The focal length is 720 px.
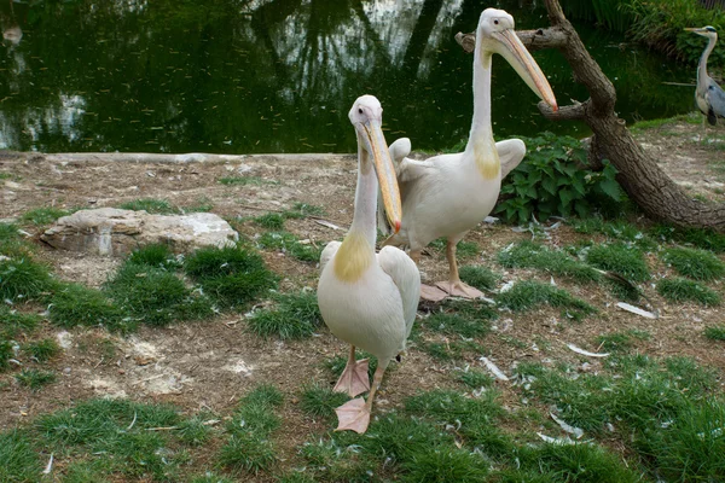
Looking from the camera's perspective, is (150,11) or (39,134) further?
(150,11)

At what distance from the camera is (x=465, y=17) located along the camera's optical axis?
16.6 meters

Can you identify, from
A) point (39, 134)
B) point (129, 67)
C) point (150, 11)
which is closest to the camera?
point (39, 134)

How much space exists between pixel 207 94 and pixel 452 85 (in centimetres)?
401

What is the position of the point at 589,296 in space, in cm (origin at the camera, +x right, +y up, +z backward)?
(145, -35, -462)

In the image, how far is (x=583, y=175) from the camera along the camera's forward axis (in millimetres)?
5570

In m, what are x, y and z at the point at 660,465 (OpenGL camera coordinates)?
(1.29, -0.97, -3.13)

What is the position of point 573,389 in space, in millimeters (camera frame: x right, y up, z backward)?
(1050, -737, -3598)

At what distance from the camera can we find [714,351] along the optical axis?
13.5 ft

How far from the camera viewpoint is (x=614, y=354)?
4.01 metres

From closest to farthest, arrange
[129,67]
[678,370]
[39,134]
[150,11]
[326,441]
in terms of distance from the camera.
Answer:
1. [326,441]
2. [678,370]
3. [39,134]
4. [129,67]
5. [150,11]

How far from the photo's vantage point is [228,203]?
17.4 feet

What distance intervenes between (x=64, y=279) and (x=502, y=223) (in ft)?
10.4

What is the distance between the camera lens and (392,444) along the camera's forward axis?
123 inches

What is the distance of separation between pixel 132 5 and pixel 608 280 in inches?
462

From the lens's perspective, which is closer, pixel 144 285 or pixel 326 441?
pixel 326 441

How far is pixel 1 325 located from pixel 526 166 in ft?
12.4

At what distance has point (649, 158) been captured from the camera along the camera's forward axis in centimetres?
561

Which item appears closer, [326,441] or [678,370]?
[326,441]

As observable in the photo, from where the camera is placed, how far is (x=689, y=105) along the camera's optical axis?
1145 cm

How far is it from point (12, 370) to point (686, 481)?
3023 millimetres

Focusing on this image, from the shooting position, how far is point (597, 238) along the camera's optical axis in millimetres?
5379

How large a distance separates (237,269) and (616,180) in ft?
10.3
